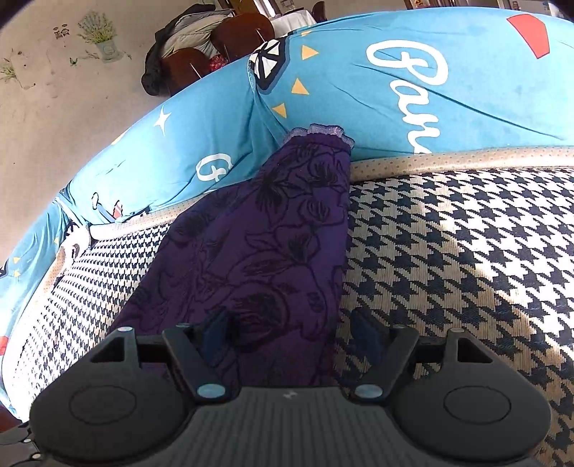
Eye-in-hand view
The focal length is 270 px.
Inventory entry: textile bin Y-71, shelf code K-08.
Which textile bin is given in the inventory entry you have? The textile bin is Y-71.
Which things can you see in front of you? Purple cloth, patterned cover, blue printed fabric, black gripper fingers
Which is closer: the pale lilac frill at pixel [328, 131], the surface at [285, 237]? the surface at [285, 237]
The surface at [116, 107]: how much farther than the surface at [262, 252]? about 950mm
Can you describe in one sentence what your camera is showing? A dark purple patterned cloth lies draped over a black-and-white patterned surface, with a bright blue printed fabric behind it and my black gripper at the bottom.
The surface at [195, 155] or the blue printed cover at pixel [359, 90], which one's closer? the blue printed cover at pixel [359, 90]
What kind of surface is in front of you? A black-and-white patterned fabric cover
